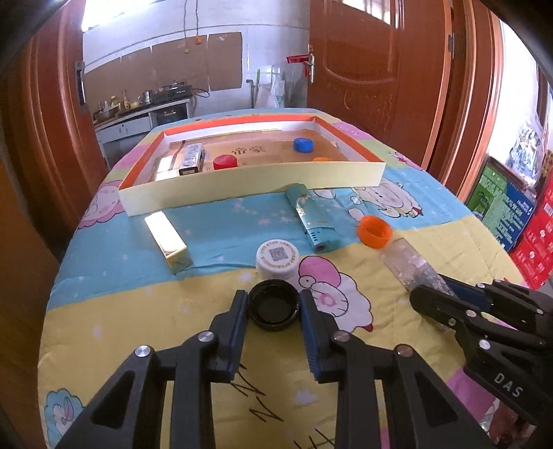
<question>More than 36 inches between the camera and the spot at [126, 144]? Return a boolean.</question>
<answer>true</answer>
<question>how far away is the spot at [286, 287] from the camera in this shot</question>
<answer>12.0 centimetres</answer>
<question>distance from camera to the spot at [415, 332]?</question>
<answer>10.9 centimetres</answer>
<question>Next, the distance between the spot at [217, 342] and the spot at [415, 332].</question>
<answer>12.3 centimetres</answer>
